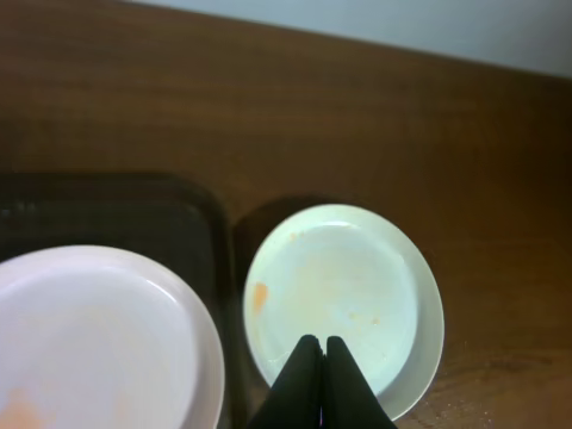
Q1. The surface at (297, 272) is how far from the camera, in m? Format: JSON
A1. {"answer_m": 0.341}

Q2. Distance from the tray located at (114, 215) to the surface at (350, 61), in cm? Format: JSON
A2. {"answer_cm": 32.6}

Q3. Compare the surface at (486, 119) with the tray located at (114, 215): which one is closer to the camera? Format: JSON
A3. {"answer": "tray located at (114, 215)"}

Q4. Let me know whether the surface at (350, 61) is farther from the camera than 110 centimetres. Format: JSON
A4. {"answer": false}

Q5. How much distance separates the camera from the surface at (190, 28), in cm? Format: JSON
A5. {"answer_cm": 42.0}

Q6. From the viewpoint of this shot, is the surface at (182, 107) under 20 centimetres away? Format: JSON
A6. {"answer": false}

